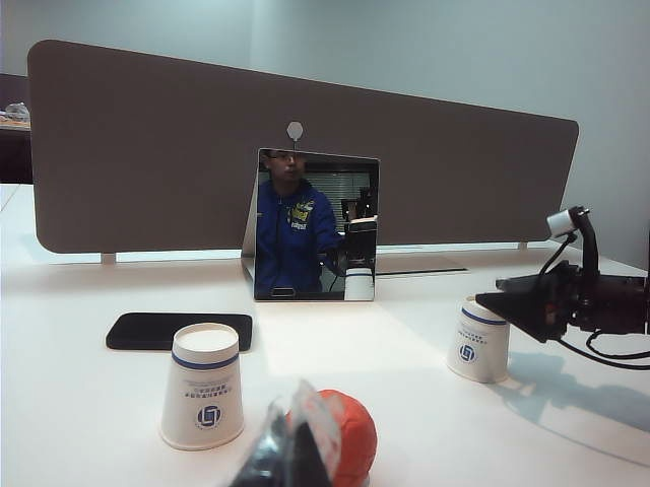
> Pushing the cup rightward: does that bring it nearer the image centre?
Yes
> To move the black phone off the picture by the shortest route, should it be slid right or left?
Left
> Someone says the black phone is farther from the camera than the cup. Are they right?
Yes
> On a centred gripper, which side is a bumper pad against the cup least needed, right or left?
Right
